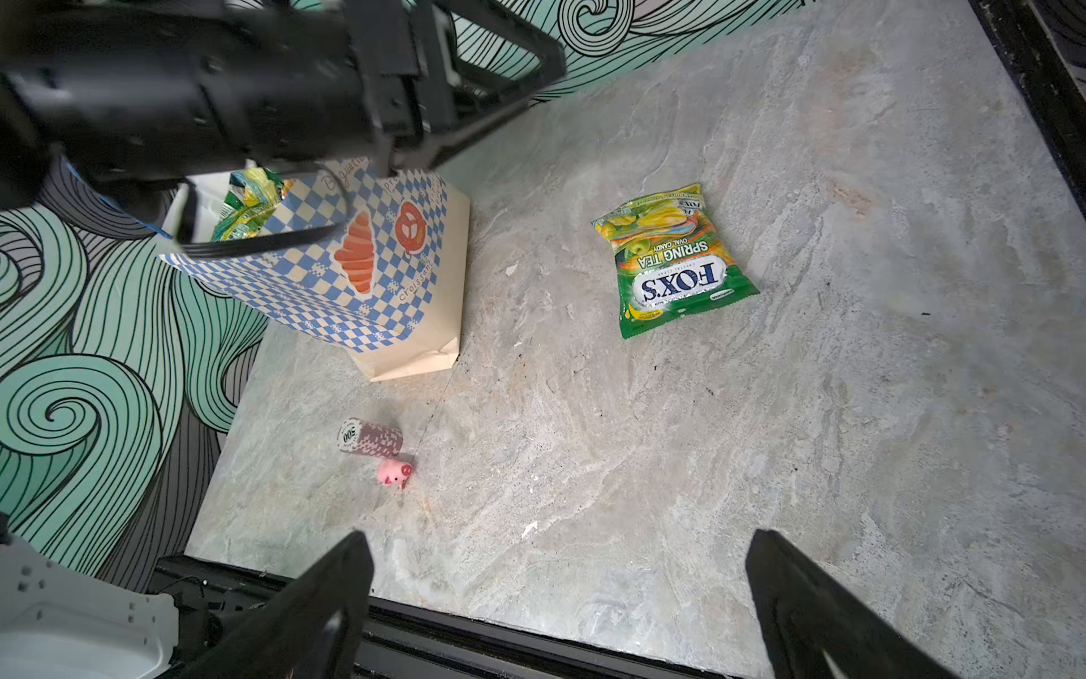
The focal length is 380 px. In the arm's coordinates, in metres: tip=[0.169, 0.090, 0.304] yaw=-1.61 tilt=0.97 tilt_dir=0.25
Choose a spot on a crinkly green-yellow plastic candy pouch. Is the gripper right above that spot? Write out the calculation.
Crinkly green-yellow plastic candy pouch: at (680, 276)
Going straight down, the gripper lands at: (682, 532)
Gap right in the image ≈ 0.034 m
Gap up in the image ≈ 0.226 m
Image right, in the arm's axes = (cos(yaw), sin(yaw)) = (cos(-1.61), sin(-1.61)) = (-0.039, -0.999)
Image up, in the arm's axes = (-sin(yaw), cos(yaw)) = (0.999, -0.039)
Move = gap right * image right + gap up * image up = 0.034 * (-0.039, -0.999) + 0.226 * (0.999, -0.039) = (0.224, -0.043) m
Target = tip + move = (0.169, 0.090) + (0.224, -0.043) = (0.393, 0.047) m
Distance to move = sqrt(0.224^2 + (-0.043)^2) = 0.228 m
Lined up (within 0.02 m)? 0.228 >= 0.02, so no
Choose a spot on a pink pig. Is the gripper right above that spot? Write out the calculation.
Pink pig: at (393, 470)
Going straight down, the gripper lands at: (682, 532)
Gap right in the image ≈ -0.332 m
Gap up in the image ≈ 0.063 m
Image right, in the arm's axes = (cos(yaw), sin(yaw)) = (cos(-1.61), sin(-1.61)) = (-0.039, -0.999)
Image up, in the arm's axes = (-sin(yaw), cos(yaw)) = (0.999, -0.039)
Move = gap right * image right + gap up * image up = -0.332 * (-0.039, -0.999) + 0.063 * (0.999, -0.039) = (0.076, 0.329) m
Target = tip + move = (0.169, 0.090) + (0.076, 0.329) = (0.245, 0.419) m
Distance to move = sqrt(0.076^2 + 0.329^2) = 0.338 m
Lined up (within 0.02 m)? 0.338 >= 0.02, so no
